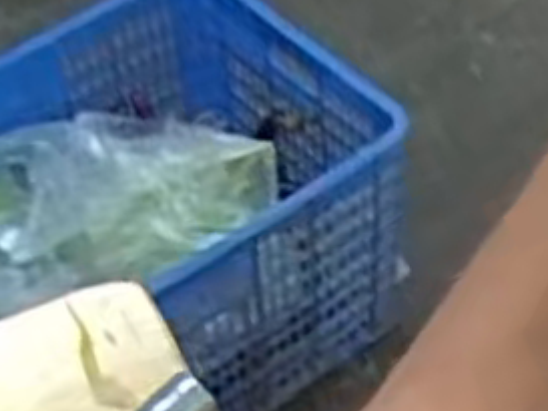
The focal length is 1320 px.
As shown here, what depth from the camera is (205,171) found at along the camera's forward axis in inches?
62.73

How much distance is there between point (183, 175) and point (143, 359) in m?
0.794

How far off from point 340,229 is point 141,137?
0.265 meters

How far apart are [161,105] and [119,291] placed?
94.3cm

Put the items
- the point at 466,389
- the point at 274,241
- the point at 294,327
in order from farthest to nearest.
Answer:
1. the point at 294,327
2. the point at 274,241
3. the point at 466,389

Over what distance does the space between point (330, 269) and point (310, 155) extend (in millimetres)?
196

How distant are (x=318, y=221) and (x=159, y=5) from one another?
397 mm

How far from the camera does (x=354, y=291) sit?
5.250 feet

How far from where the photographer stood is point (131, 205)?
1.580 m

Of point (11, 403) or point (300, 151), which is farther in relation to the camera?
point (300, 151)

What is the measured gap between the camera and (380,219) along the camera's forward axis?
5.038 feet

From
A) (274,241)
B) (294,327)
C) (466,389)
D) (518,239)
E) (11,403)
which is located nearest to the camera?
(466,389)

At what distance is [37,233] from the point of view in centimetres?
142.2

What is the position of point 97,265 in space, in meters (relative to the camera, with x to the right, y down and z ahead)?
(-0.192, 0.065, 1.445)

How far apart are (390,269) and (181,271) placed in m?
0.368

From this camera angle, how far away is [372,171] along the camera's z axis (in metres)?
1.455

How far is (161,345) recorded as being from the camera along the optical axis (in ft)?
2.660

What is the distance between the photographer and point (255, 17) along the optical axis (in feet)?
5.326

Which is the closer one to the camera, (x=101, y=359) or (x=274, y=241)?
(x=101, y=359)

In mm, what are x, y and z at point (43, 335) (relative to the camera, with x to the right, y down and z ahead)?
(-139, 79, 806)

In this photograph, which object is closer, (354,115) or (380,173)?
(380,173)

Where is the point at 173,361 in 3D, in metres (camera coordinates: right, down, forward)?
(-0.061, 0.095, 0.810)

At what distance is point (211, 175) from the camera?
5.226ft
